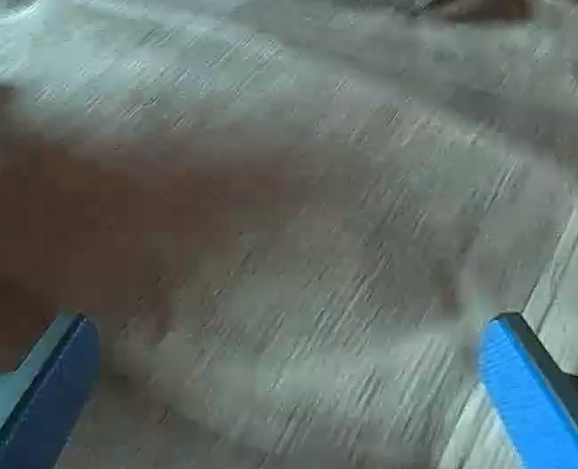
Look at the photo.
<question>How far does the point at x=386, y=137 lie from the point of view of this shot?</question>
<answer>The depth is 21.4 cm.</answer>
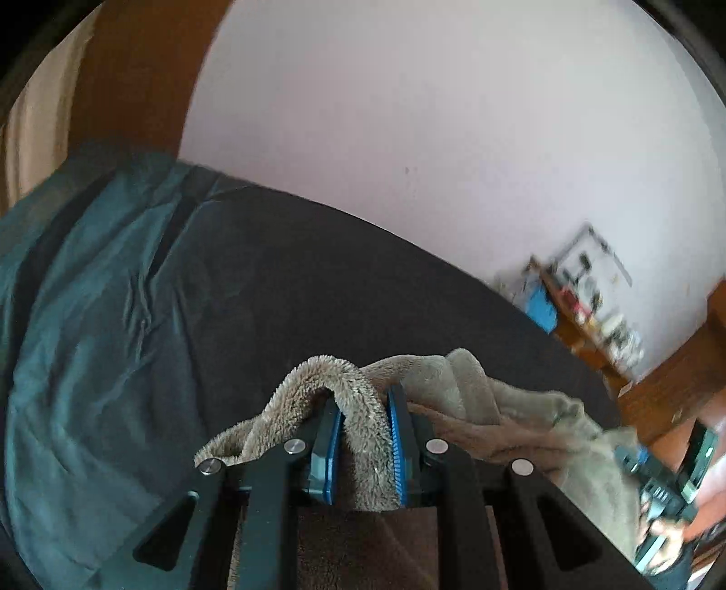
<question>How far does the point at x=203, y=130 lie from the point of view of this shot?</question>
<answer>The depth is 115.7 cm.</answer>
